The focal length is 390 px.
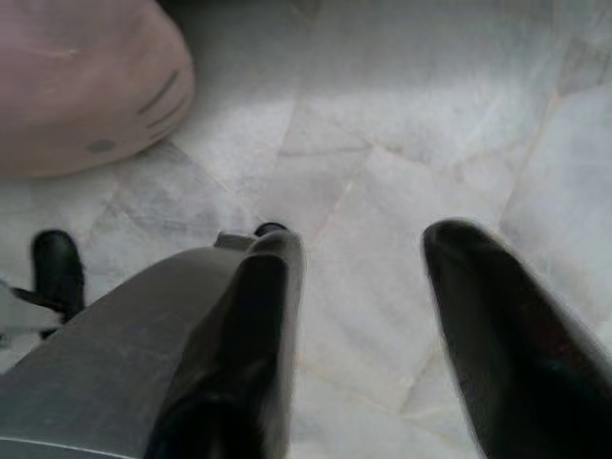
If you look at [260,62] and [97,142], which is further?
[260,62]

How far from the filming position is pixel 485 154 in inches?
24.42

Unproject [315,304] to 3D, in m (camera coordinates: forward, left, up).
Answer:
(0.627, -0.014, -0.131)

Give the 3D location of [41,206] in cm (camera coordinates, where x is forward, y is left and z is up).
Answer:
(59.5, 41.5, 2.9)

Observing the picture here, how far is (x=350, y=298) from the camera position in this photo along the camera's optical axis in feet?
2.060

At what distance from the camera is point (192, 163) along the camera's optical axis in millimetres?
599

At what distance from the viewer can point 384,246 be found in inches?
24.53

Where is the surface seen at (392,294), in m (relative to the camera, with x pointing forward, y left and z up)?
(0.629, -0.141, -0.114)

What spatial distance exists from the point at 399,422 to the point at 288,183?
0.446 meters

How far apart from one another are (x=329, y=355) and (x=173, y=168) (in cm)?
39.3

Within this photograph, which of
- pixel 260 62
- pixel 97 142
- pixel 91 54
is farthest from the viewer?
pixel 260 62

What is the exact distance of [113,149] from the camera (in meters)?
0.508

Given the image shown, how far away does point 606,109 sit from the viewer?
62.6 cm

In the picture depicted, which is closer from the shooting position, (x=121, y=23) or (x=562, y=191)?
(x=121, y=23)

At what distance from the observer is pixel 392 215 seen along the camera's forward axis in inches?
24.38

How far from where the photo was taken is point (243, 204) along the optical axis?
1.996 feet

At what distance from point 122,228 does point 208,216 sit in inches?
5.41

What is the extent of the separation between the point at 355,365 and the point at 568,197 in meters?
0.454

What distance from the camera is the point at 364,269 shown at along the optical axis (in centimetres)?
62.5

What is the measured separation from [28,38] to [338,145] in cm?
40.9

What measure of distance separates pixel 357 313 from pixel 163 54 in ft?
1.514

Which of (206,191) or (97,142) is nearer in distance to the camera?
(97,142)

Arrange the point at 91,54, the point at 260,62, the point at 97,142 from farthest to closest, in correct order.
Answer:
the point at 260,62 → the point at 97,142 → the point at 91,54
